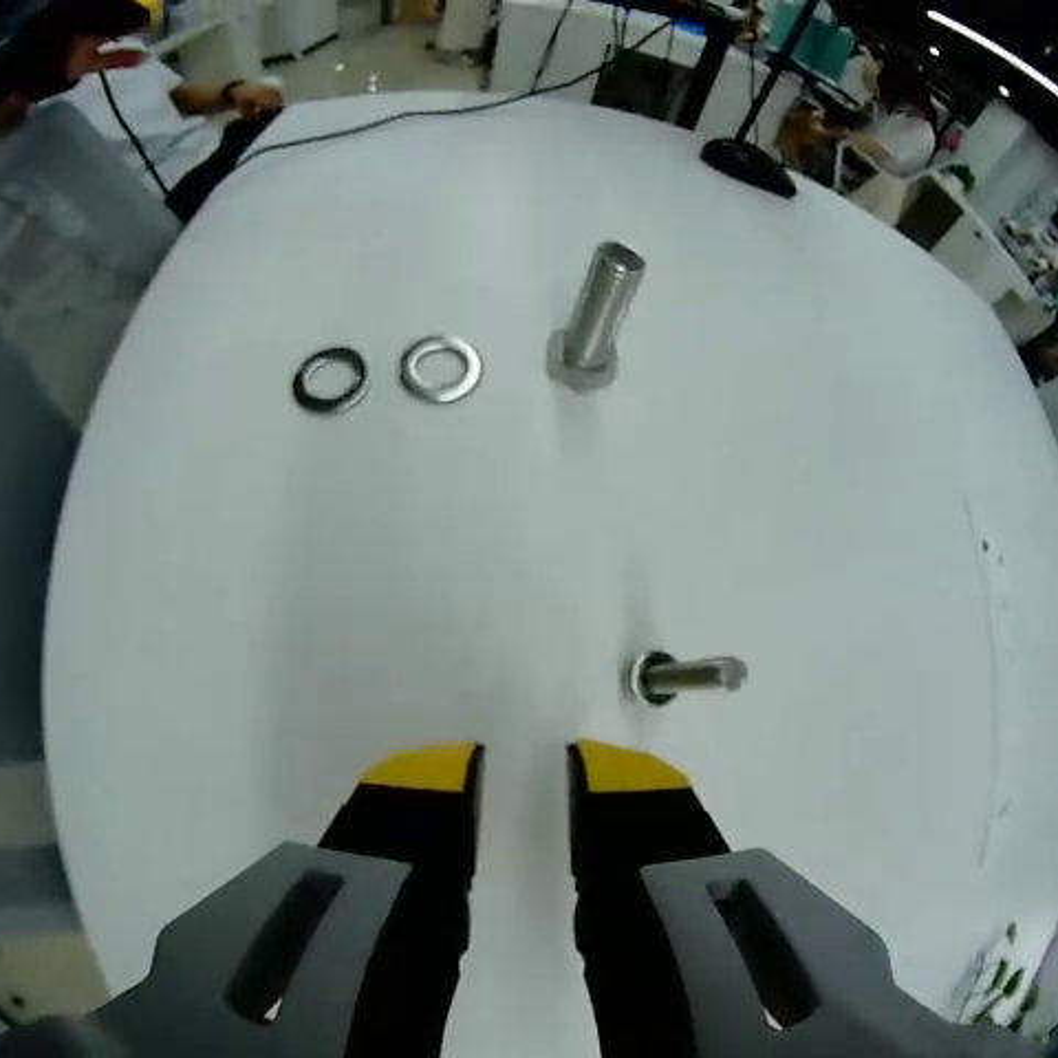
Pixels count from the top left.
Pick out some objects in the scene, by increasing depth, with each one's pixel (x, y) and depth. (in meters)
- silver metal bolt: [655, 677], 0.139 m
- silver metal bolt: [580, 355], 0.181 m
- black spring washer: [314, 362], 0.182 m
- silver flat washer: [419, 386], 0.183 m

